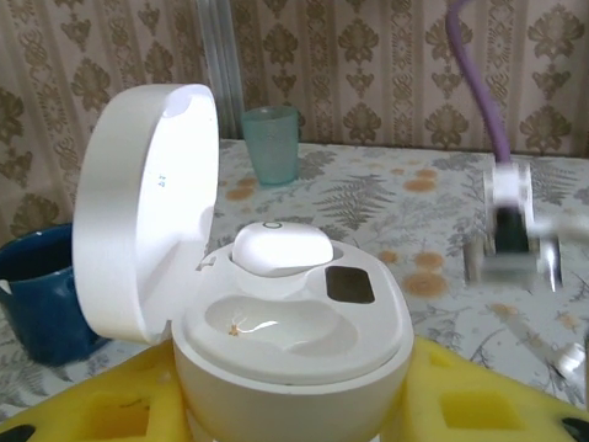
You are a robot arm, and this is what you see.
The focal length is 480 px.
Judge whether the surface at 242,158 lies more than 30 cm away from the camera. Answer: Yes
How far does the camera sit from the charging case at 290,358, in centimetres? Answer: 7 cm
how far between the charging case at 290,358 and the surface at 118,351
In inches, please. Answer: 14 in
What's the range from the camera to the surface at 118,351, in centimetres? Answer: 39 cm
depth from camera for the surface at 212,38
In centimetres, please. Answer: 84 cm
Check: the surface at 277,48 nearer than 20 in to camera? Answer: No
